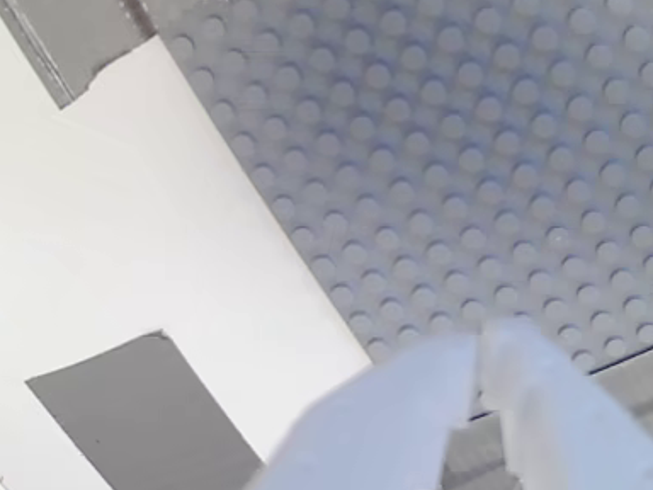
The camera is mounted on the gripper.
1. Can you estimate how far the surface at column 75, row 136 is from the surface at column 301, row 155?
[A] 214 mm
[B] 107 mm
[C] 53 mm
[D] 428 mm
[C]
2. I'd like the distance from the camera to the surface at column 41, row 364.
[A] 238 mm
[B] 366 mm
[A]
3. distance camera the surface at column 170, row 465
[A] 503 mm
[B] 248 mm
[B]
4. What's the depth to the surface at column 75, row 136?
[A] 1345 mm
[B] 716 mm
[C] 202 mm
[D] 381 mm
[C]
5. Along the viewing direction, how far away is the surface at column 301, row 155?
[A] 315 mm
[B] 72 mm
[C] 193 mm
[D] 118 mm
[C]
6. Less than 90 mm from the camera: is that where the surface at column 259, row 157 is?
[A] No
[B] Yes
[A]
